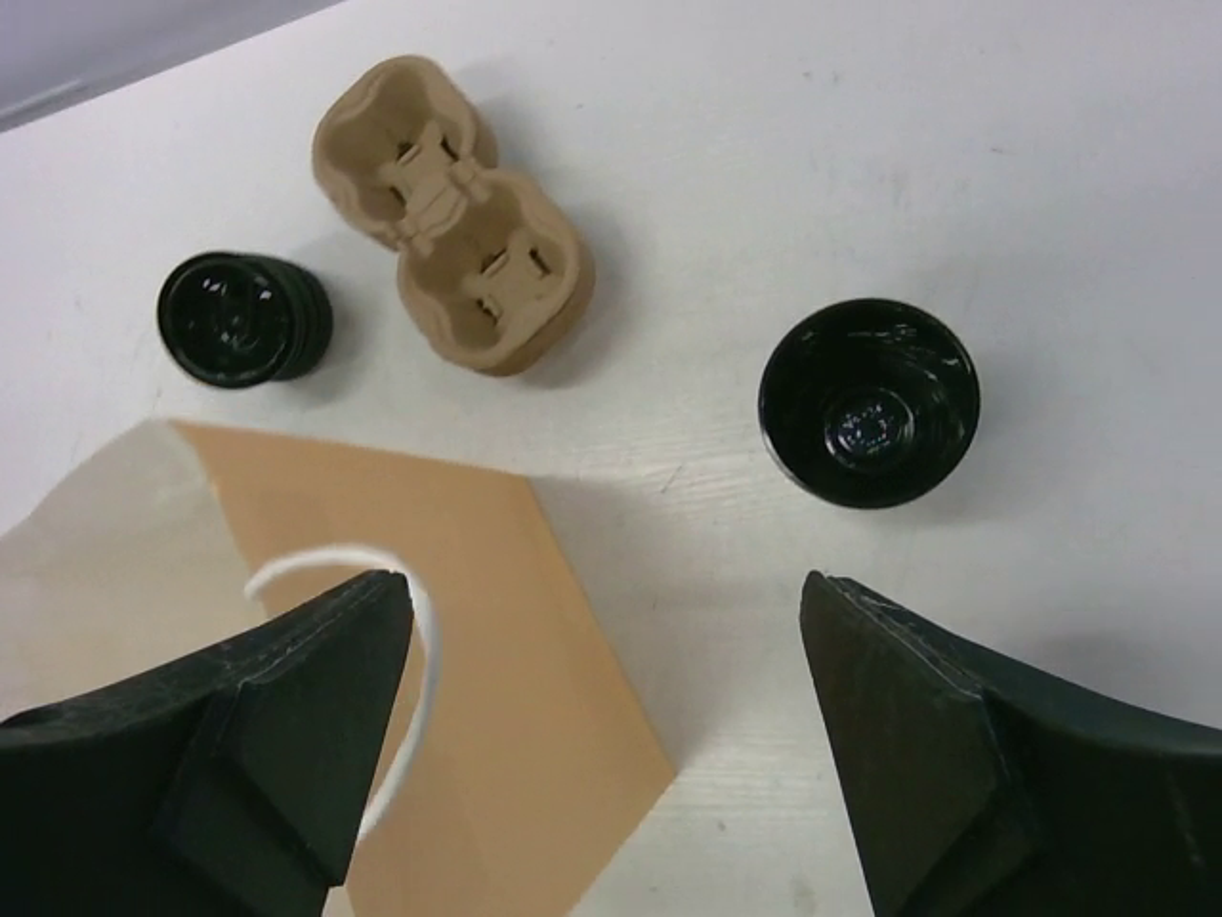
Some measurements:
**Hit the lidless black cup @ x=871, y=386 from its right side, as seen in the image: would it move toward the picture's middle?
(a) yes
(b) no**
(a) yes

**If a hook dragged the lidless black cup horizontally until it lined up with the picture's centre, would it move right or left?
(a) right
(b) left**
(b) left

